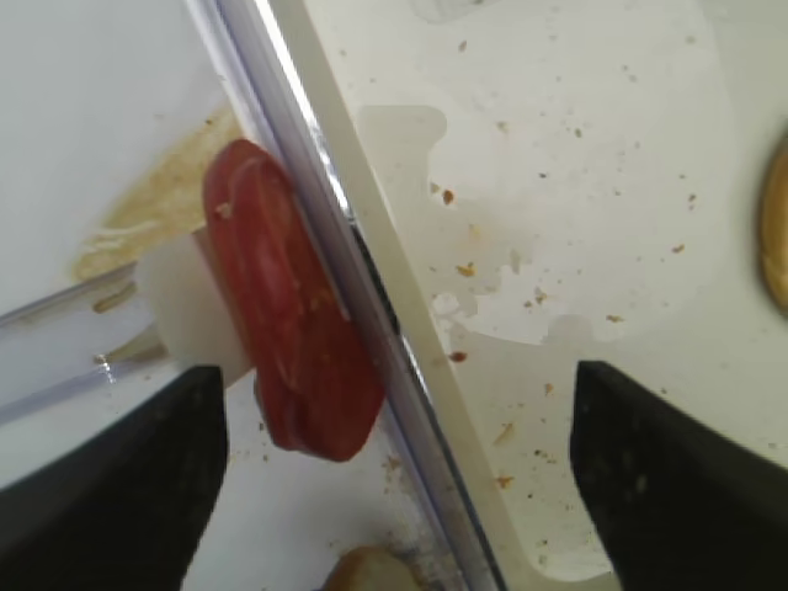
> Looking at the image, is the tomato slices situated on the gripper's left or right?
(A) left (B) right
(A) left
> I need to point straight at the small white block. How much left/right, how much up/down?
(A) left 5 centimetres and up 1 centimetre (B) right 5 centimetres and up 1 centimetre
(A) left 5 centimetres and up 1 centimetre
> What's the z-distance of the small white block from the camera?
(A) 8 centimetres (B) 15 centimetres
(B) 15 centimetres
